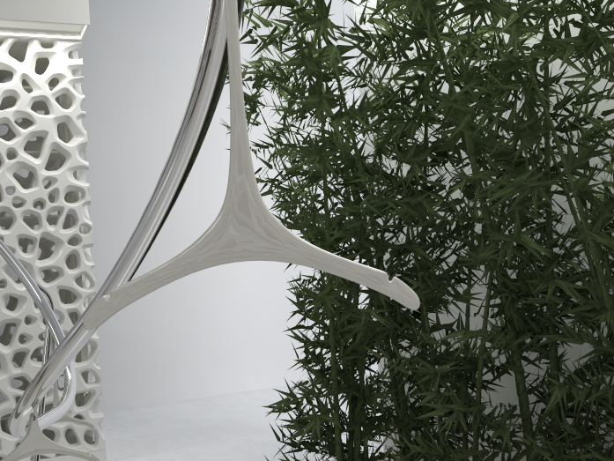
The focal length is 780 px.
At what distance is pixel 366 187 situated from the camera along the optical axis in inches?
144

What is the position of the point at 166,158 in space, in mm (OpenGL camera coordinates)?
(-1498, 767, -8340)

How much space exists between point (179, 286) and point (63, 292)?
1.76 metres

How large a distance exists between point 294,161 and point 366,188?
1.19m

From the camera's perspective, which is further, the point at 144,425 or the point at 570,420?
the point at 144,425

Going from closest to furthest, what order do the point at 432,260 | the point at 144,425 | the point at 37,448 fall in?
the point at 37,448 → the point at 432,260 → the point at 144,425

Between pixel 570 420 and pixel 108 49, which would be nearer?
pixel 570 420

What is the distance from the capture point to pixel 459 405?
298cm

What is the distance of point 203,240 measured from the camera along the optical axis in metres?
0.96

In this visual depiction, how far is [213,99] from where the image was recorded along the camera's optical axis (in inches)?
62.6

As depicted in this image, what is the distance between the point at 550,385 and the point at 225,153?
19.6ft

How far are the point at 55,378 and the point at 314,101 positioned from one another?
4.70 feet

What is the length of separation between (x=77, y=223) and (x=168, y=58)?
323cm

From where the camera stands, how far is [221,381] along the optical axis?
8.43 m

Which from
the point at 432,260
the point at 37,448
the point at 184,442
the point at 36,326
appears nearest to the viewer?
the point at 37,448

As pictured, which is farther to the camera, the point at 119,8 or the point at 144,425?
the point at 119,8

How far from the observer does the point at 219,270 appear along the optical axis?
8.50 m

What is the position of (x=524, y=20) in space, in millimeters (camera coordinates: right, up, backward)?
(1059, 1020, -3804)

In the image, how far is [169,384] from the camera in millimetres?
8202

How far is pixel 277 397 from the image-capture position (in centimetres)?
798

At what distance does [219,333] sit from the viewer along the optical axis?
27.7ft

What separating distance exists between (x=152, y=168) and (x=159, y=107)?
0.66 m

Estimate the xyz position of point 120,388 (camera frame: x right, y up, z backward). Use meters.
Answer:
(-1.91, -1.62, -8.00)
